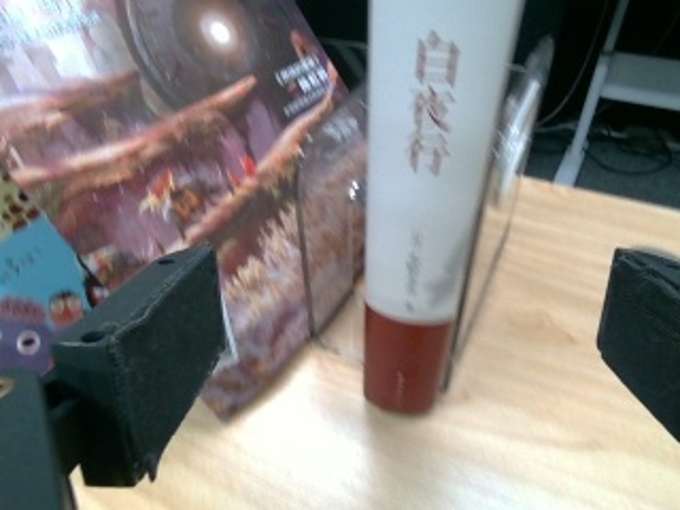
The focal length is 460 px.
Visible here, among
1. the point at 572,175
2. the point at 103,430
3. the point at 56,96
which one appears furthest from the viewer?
the point at 572,175

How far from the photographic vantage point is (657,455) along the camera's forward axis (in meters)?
0.210

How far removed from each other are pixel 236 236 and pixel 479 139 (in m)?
0.146

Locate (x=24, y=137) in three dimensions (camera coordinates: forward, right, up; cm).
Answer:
(19.4, -12.7, 4.8)

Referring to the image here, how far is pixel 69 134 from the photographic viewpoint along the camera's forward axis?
0.202 m

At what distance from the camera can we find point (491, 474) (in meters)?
0.210

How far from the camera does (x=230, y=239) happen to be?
0.240 m

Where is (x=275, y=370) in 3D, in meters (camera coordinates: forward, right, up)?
(0.254, -0.035, -0.063)

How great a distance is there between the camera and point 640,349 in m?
0.080

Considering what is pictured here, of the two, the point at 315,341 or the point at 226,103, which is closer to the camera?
the point at 226,103

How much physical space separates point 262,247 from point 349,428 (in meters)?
0.104

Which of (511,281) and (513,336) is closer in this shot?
(513,336)

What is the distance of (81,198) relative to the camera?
20.4 cm

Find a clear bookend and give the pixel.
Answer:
(494, 224)

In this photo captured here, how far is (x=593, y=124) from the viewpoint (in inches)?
72.14

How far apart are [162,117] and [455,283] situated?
0.158 meters

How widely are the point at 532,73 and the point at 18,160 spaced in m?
0.226

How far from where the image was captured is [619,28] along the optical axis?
1386 mm
